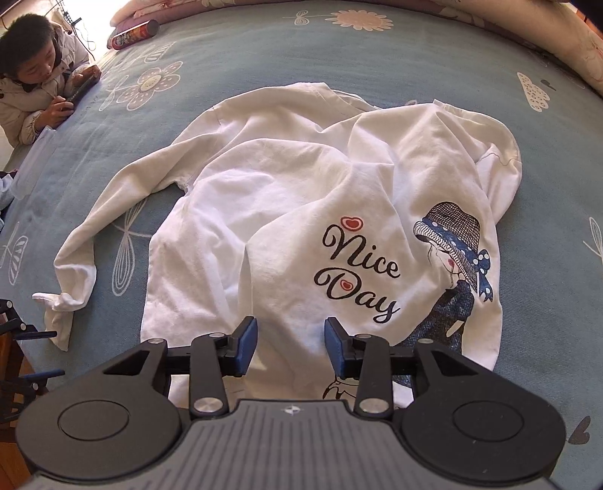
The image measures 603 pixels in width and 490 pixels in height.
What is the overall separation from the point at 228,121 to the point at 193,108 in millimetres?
98

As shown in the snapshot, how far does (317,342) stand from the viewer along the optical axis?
165 mm

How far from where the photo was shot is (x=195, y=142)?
1.040ft

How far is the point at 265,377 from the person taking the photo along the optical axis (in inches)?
6.93

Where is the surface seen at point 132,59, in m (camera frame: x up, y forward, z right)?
(0.598, 0.575, -0.481)

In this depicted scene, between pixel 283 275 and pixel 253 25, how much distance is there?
0.671m

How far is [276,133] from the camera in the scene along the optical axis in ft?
1.046

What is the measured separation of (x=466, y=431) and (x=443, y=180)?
0.667 ft

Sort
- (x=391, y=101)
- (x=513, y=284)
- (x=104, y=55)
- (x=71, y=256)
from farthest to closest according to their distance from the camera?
(x=104, y=55), (x=391, y=101), (x=71, y=256), (x=513, y=284)

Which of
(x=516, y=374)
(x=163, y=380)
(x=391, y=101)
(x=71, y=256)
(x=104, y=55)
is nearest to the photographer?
(x=163, y=380)

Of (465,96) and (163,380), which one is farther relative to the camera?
(465,96)

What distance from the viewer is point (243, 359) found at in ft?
0.320

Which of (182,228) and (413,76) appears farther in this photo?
(413,76)

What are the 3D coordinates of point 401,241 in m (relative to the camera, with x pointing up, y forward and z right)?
(0.013, 0.192, 0.078)

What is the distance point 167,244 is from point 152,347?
0.490 ft

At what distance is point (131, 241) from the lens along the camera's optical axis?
303 millimetres

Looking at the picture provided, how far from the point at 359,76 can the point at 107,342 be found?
49.6cm

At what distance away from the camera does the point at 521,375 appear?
0.582 ft

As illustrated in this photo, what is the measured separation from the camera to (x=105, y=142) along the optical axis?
406mm

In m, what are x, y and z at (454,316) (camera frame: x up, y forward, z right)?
(-0.042, 0.181, 0.119)

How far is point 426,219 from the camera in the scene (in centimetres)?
20.1

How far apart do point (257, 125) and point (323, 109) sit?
0.085 meters

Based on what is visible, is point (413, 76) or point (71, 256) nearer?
point (71, 256)
